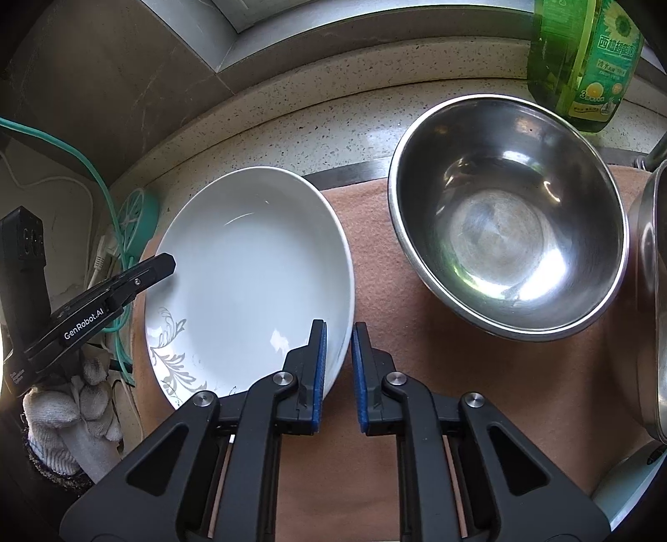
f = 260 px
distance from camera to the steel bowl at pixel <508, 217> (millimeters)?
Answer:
That's 113 millimeters.
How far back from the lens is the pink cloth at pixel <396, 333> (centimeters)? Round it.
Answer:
I'd estimate 13 centimeters.
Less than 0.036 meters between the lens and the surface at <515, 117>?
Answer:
no
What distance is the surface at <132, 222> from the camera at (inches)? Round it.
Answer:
I'd say 11 inches.
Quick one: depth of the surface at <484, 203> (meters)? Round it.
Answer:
Close to 0.12 meters.
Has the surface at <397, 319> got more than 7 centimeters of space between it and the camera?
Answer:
yes
